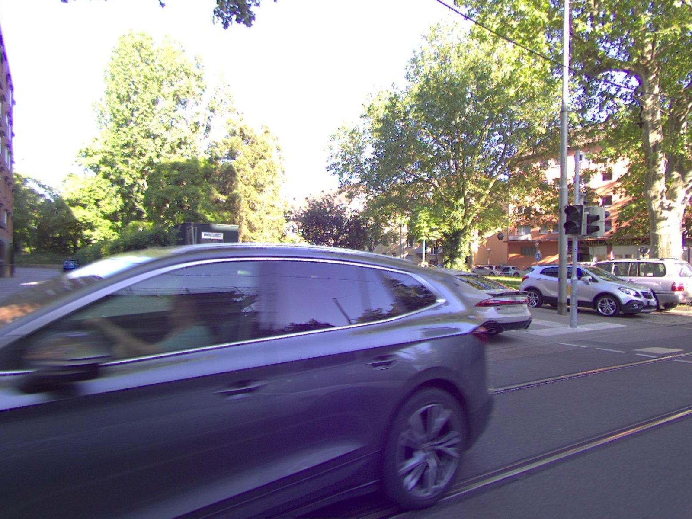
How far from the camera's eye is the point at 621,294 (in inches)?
549

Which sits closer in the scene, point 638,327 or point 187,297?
point 187,297

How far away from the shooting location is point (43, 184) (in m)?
65.8

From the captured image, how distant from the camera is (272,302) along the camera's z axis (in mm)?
2601

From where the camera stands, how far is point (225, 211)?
3721 centimetres

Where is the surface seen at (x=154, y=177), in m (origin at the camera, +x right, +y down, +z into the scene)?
(-18.52, -7.58, 40.21)

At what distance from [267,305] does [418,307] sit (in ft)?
3.23

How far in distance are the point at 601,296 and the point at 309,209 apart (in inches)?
1425

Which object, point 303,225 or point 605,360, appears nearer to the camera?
point 605,360

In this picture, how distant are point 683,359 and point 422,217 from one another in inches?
794

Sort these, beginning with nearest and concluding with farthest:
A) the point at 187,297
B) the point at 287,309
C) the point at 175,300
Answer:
the point at 175,300 → the point at 187,297 → the point at 287,309

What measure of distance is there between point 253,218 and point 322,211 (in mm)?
13351

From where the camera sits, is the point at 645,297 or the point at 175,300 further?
the point at 645,297

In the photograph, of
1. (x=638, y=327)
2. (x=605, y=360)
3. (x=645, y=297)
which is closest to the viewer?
(x=605, y=360)

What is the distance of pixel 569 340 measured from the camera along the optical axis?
881 cm

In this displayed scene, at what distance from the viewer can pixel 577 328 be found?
10.6m

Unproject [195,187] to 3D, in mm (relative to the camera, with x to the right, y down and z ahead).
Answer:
(-13790, -6368, 38300)

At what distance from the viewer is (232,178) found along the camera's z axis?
37.6 m

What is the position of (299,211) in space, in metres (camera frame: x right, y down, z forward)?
(-5.39, -5.24, 48.37)

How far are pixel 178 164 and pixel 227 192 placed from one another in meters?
6.22

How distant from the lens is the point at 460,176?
119 feet

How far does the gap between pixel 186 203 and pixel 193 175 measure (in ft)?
9.55

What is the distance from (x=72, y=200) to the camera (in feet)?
215
